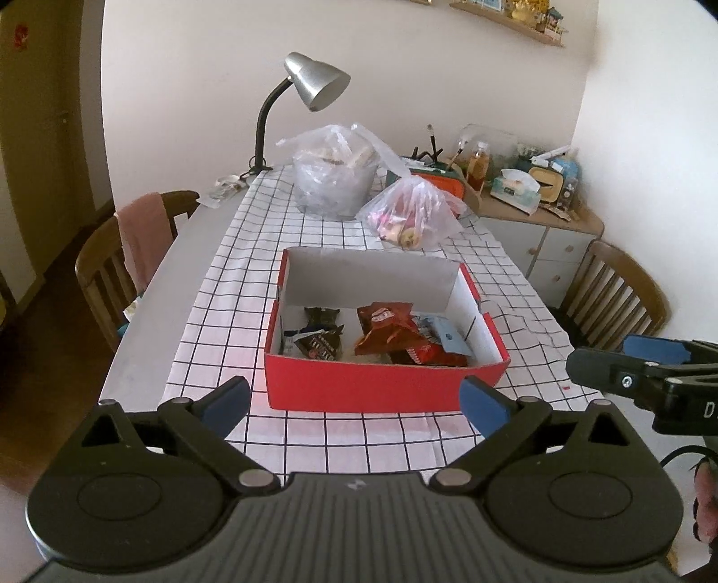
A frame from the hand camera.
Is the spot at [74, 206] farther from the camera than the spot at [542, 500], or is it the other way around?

Probably the spot at [74, 206].

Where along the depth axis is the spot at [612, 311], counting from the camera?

Looks like 37.6 inches.

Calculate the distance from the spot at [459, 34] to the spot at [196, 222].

Just about 40.9 inches.

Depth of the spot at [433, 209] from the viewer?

The camera is 27.2 inches from the spot at [433, 209].

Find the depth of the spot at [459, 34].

Maybe 33.2 inches.

